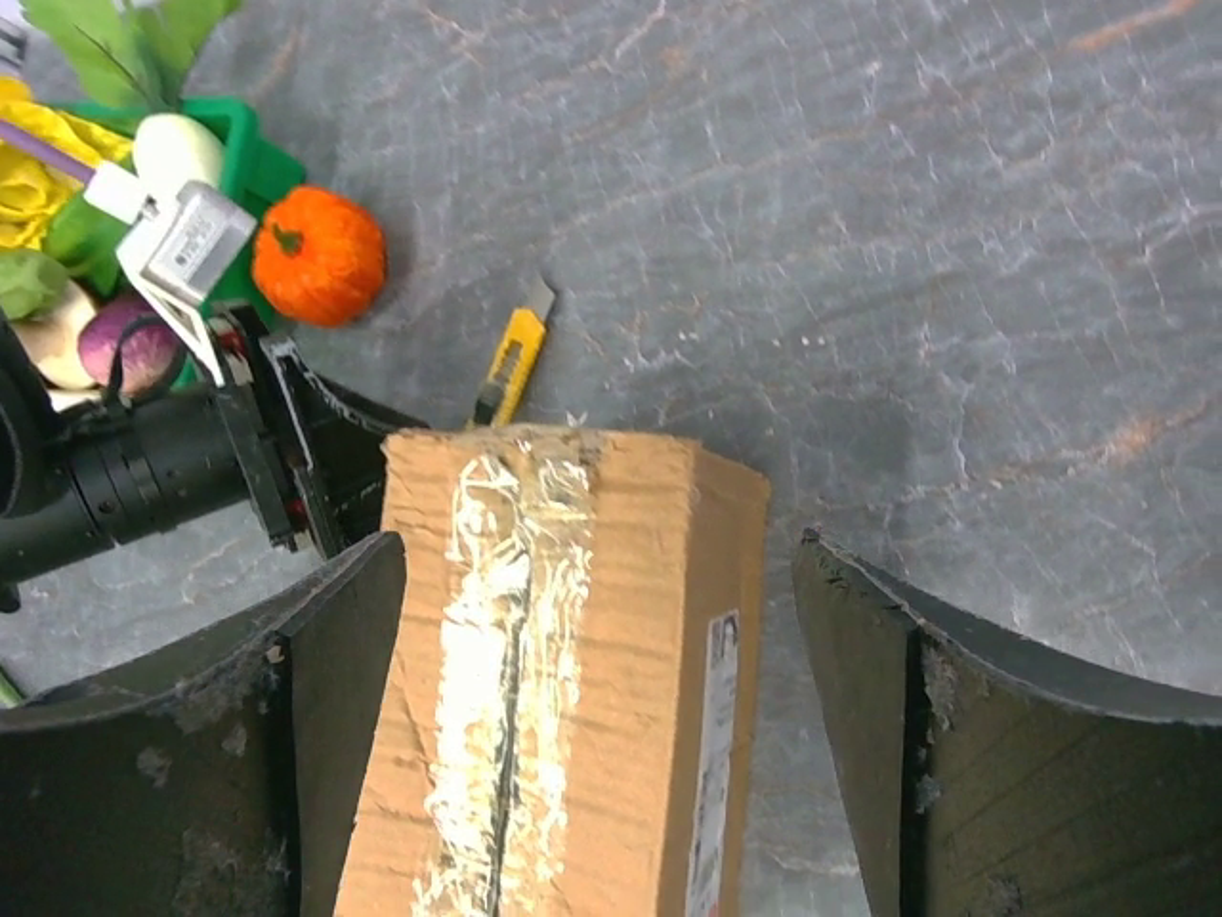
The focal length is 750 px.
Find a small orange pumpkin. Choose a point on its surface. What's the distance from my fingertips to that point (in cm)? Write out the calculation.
Where the fingertips would meet: at (596, 551), depth ≈ 14.9 cm
Small orange pumpkin: at (319, 247), depth ≈ 41.4 cm
Ahead = object depth - fingertip depth = 41.4 - 14.9 = 26.5 cm
Right of the fingertips ≈ -15.8 cm
Down from the fingertips ≈ -13.6 cm
Distance = √(ahead² + right² + down²) = √(26.5² + (-15.8)² + (-13.6)²) = 33.7 cm
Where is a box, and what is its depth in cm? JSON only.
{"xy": [562, 755], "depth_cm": 23.2}
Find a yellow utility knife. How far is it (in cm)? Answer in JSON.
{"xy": [520, 348], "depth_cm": 40.2}
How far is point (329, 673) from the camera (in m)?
0.108
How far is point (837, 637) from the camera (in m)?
0.123
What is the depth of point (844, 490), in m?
0.332
